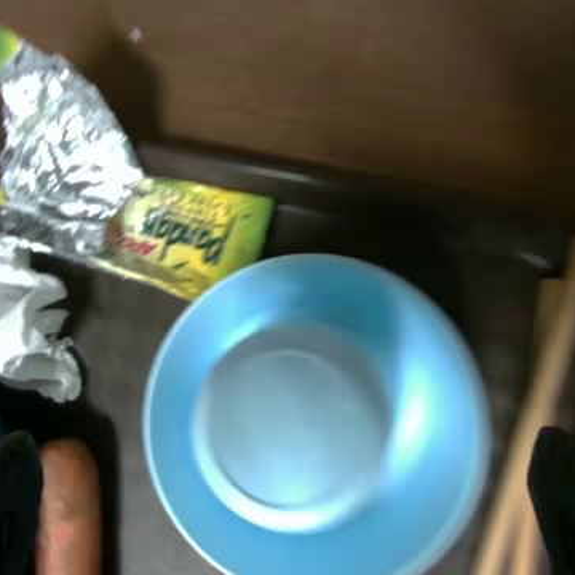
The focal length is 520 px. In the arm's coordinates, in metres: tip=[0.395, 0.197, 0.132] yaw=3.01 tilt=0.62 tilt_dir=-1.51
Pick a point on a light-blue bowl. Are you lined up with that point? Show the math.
Light-blue bowl: pixel (318, 428)
Going straight down, the gripper lands at: (297, 443)
Gap right in the picture ≈ 0.005 m
Gap up in the picture ≈ 0.005 m
Picture right, in the arm's axes = (cos(yaw), sin(yaw)) = (cos(3.01), sin(3.01)) = (-0.991, 0.131)
Picture up, in the arm's axes = (-sin(yaw), cos(yaw)) = (-0.131, -0.991)
Move = gap right × picture right + gap up × picture up = 0.005 × (-0.991, 0.131) + 0.005 × (-0.131, -0.991) = (-0.006, -0.004) m
Goal = tip + move = (0.395, 0.197) + (-0.006, -0.004) = (0.389, 0.193) m
Length of the move = √((-0.006)² + (-0.004)²) = 0.007 m
Lined up (within 0.02 m)? 0.007 < 0.02, so yes
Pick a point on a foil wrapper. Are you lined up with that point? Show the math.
Foil wrapper: pixel (71, 166)
Going straight down, the gripper lands at: (297, 443)
Gap right in the picture ≈ -0.109 m
Gap up in the picture ≈ 0.112 m
Picture right, in the arm's axes = (cos(yaw), sin(yaw)) = (cos(3.01), sin(3.01)) = (-0.991, 0.131)
Picture up, in the arm's axes = (-sin(yaw), cos(yaw)) = (-0.131, -0.991)
Move = gap right × picture right + gap up × picture up = -0.109 × (-0.991, 0.131) + 0.112 × (-0.131, -0.991) = (0.093, -0.125) m
Goal = tip + move = (0.395, 0.197) + (0.093, -0.125) = (0.488, 0.072) m
Length of the move = √(0.093² + (-0.125)²) = 0.156 m
Lined up (within 0.02 m)? 0.156 ≥ 0.02, so no
